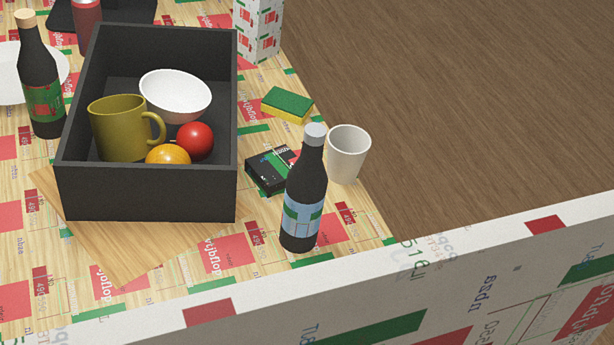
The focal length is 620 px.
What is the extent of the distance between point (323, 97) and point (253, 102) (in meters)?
1.52

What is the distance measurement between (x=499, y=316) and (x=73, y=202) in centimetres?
66.8

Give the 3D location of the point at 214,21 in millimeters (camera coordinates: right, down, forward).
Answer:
(-209, -343, 1403)

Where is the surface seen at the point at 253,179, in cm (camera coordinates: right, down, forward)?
(-9.2, 1.1, 105.6)

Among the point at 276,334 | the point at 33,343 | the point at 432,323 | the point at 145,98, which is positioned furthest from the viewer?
the point at 145,98

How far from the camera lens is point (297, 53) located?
2924mm

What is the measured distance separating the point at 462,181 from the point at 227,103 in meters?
1.46

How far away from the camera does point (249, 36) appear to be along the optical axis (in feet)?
4.15

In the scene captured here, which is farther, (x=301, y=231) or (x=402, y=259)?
(x=301, y=231)

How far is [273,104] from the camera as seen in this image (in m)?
1.17

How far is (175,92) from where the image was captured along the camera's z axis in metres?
1.11

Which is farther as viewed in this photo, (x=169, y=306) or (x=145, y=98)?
(x=145, y=98)

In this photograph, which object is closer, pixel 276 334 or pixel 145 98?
pixel 276 334

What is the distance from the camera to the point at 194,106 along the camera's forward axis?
110.6cm

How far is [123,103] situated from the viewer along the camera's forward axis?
1.03 metres

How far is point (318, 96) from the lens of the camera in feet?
8.89

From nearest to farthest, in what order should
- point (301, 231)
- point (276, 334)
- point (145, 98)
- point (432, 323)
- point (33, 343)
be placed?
1. point (33, 343)
2. point (276, 334)
3. point (432, 323)
4. point (301, 231)
5. point (145, 98)

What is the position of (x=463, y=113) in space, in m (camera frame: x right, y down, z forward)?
(0.695, -0.260, 2.739)

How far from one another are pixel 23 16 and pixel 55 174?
0.25 metres

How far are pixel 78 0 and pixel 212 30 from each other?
0.26 metres

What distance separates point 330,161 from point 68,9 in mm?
724

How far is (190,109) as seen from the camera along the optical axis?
3.626 feet

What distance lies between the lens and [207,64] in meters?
1.21
